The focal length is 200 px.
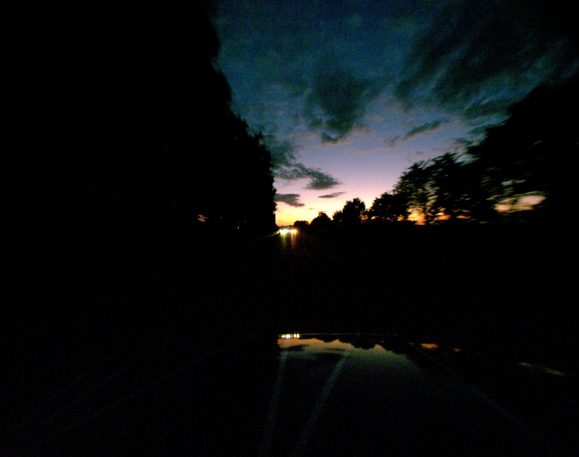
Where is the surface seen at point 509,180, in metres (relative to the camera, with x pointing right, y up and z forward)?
(18.87, 4.34, 17.56)

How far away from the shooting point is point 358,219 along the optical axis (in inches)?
2441

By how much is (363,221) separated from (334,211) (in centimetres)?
1399

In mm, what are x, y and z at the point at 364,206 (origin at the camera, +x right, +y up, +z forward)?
(22953, 7672, 62972)

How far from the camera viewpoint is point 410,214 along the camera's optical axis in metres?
37.6

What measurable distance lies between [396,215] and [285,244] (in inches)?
1100

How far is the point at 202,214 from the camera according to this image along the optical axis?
48.9 ft

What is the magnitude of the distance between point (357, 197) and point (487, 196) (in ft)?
140

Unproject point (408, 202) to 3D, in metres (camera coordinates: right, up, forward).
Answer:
(18.75, 4.42, 32.31)

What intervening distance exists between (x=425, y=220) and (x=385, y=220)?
17.2 metres

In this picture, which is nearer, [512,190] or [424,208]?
[512,190]

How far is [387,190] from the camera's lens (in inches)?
1460

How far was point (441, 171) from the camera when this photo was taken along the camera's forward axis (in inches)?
1158

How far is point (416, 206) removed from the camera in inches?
1286

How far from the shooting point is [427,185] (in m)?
31.3

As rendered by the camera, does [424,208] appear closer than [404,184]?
Yes

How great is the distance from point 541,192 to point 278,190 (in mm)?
32709

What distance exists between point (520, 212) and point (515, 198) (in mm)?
1412

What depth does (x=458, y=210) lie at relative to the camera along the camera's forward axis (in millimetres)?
29095

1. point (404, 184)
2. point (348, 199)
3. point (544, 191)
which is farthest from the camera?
point (348, 199)

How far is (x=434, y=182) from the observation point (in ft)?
92.7

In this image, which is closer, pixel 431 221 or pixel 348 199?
pixel 431 221

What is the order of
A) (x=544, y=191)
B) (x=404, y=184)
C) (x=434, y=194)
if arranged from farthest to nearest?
(x=404, y=184)
(x=434, y=194)
(x=544, y=191)
